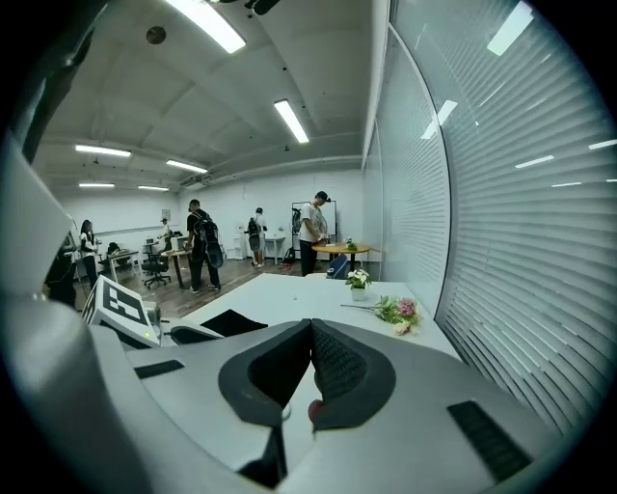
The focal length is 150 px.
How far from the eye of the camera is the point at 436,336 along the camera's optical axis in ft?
1.167

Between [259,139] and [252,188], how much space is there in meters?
1.570

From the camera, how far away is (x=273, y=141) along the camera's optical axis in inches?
128.23

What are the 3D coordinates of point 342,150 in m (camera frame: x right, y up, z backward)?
(0.768, 2.438, -3.158)

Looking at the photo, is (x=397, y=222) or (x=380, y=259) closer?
(x=397, y=222)

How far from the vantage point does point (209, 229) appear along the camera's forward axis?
7.475 ft

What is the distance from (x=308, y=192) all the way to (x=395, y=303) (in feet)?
12.659

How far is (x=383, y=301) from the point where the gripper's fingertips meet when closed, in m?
0.538

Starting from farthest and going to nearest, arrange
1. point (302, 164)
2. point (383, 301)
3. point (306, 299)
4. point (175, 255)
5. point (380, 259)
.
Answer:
1. point (302, 164)
2. point (175, 255)
3. point (380, 259)
4. point (306, 299)
5. point (383, 301)

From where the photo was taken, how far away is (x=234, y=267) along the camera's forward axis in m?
3.791

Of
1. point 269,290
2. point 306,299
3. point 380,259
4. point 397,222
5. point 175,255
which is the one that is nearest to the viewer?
point 306,299

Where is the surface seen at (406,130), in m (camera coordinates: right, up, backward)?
(0.579, 0.722, -0.651)

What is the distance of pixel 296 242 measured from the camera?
4.191 metres

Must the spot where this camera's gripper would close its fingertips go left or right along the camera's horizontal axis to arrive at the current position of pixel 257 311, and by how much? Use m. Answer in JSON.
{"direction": "left", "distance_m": 0.225}

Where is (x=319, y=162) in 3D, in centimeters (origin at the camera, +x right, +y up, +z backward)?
(19.9, 214.3, -331.1)

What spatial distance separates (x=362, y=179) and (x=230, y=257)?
15.606 ft

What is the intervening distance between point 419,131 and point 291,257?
13.022 feet

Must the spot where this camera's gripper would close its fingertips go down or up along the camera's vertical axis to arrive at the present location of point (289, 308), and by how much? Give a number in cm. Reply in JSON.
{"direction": "down", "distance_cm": 20.9}

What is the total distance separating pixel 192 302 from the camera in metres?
1.940

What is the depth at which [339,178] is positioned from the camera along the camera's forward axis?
361.5cm

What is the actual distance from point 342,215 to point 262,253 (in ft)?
7.788

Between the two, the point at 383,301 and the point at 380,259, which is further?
the point at 380,259

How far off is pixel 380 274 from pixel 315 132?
3.591 metres

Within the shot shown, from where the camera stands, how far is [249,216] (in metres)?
4.487

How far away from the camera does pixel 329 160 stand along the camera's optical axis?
322.2 cm

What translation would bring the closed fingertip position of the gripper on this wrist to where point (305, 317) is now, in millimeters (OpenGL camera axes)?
(-18, -218, -435)

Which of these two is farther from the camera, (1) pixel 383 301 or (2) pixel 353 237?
(2) pixel 353 237
